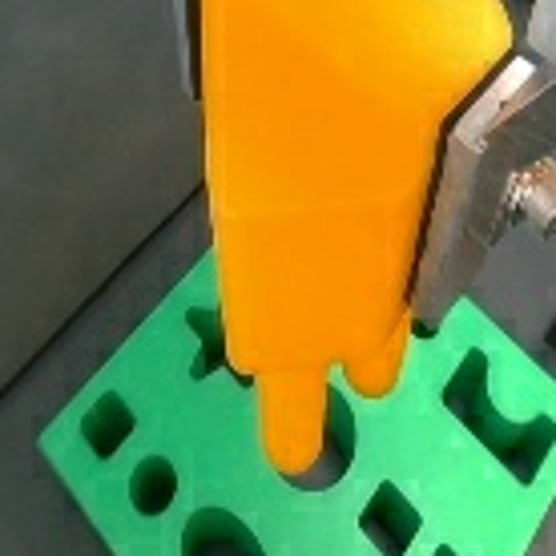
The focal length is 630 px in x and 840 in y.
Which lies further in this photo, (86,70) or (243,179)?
(86,70)

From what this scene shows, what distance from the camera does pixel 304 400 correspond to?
15.7cm

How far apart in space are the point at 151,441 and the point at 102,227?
142mm

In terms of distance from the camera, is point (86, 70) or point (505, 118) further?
point (86, 70)

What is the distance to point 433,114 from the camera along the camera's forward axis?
110 mm

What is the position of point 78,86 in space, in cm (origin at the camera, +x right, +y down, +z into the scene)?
(-13.5, -9.7, 42.9)

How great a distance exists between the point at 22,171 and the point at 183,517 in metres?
0.20

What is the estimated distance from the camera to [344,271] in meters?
0.12

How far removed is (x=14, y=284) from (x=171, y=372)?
124 millimetres

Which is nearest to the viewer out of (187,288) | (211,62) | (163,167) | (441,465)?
(211,62)

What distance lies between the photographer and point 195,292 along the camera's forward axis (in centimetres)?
39.9

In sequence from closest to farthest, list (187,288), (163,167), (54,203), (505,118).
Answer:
1. (505,118)
2. (187,288)
3. (54,203)
4. (163,167)

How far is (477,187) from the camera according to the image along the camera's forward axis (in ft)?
0.35

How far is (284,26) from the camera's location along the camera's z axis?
0.398 feet

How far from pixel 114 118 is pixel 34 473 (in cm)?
18.8

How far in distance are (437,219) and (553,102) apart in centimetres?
2.5

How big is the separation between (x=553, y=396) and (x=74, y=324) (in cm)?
31.6

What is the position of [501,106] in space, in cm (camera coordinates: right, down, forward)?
(3.7, -2.1, 10.5)

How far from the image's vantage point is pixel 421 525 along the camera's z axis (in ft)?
1.11

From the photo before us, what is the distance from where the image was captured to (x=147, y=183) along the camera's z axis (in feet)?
1.53

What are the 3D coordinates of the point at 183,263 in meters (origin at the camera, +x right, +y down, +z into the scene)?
(-0.070, -0.008, 0.465)

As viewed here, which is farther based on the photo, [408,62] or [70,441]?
[70,441]

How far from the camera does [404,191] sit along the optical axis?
0.11 metres
